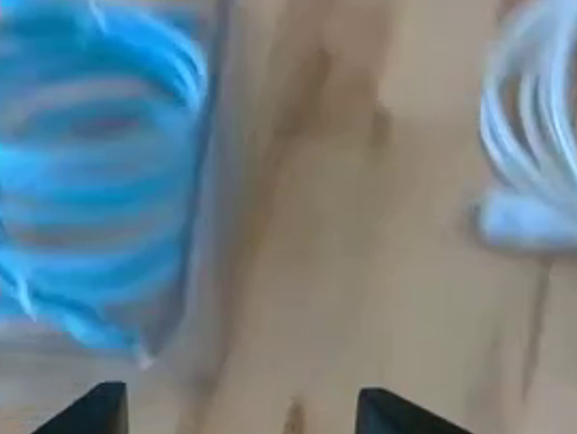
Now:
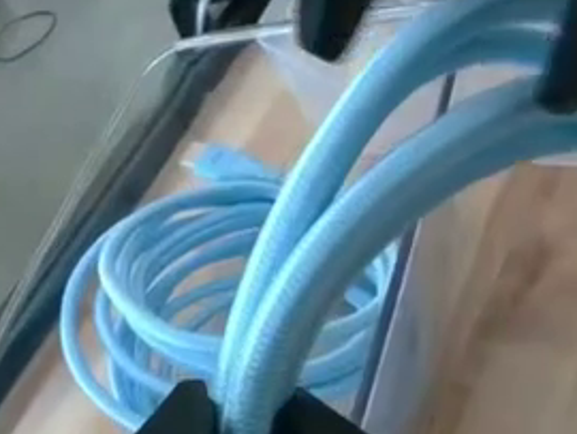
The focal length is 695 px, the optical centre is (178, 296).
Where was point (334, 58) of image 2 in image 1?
out of view
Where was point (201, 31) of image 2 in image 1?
out of view
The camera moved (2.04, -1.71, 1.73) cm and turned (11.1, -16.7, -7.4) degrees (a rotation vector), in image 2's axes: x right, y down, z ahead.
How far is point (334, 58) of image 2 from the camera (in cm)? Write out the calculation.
Match in image 1: out of view, so can't triangulate
Estimated depth ≈ 11.9 cm
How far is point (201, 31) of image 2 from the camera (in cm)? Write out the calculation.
Match in image 1: out of view, so can't triangulate
Estimated depth ≈ 50.3 cm
